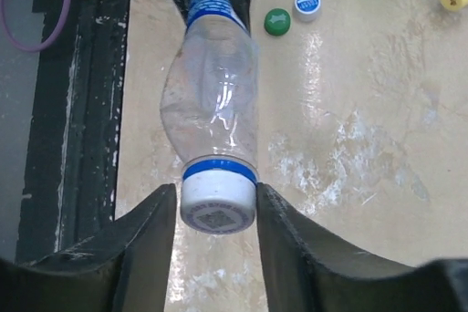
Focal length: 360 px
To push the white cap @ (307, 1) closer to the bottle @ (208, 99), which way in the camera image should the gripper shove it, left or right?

left

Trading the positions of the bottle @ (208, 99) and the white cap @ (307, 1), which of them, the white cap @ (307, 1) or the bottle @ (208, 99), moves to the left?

the white cap

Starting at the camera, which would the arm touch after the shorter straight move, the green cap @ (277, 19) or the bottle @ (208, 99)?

the bottle

